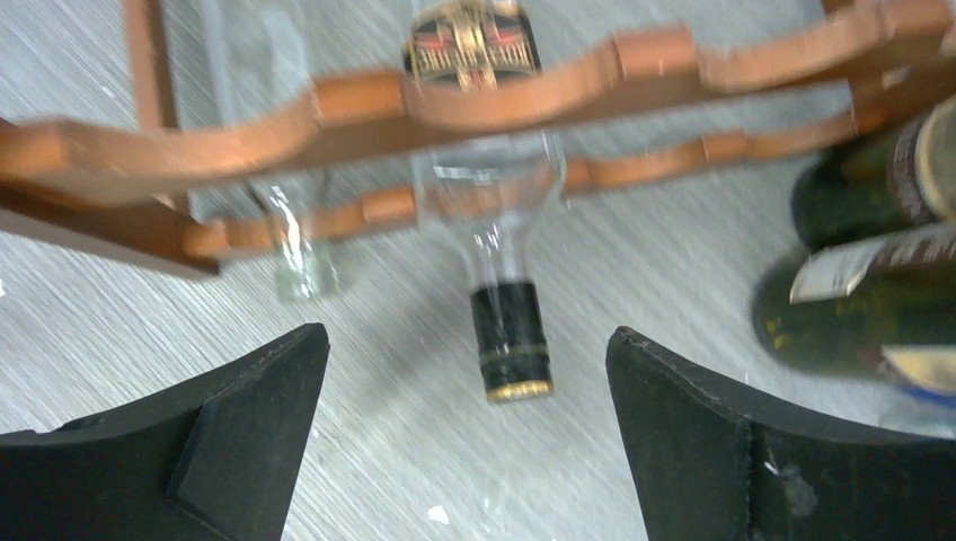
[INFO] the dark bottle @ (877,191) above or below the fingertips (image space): above
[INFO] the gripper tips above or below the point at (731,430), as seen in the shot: above
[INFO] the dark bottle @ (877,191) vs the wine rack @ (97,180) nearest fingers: the wine rack
